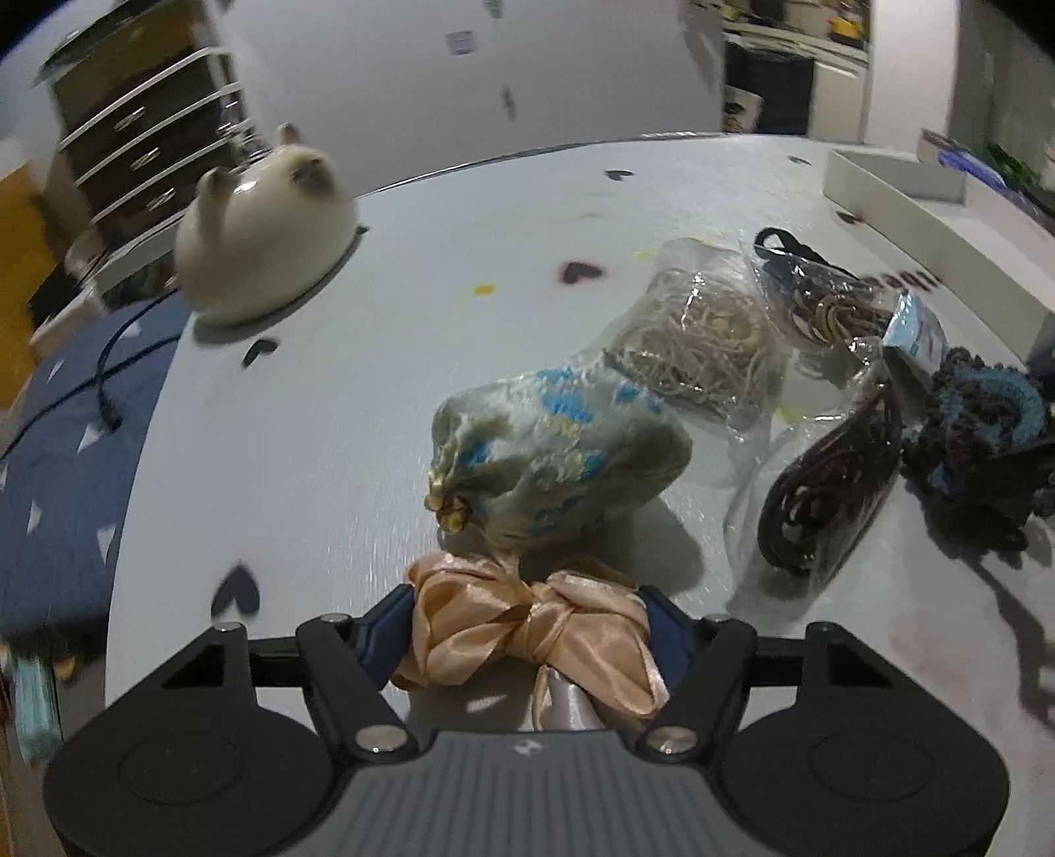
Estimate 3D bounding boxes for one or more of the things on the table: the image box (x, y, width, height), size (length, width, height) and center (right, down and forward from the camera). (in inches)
- bag of brown cord: [724, 339, 179, 261], [4.1, 1.9, 1.6], [4.8, 0.6, 6.5] in

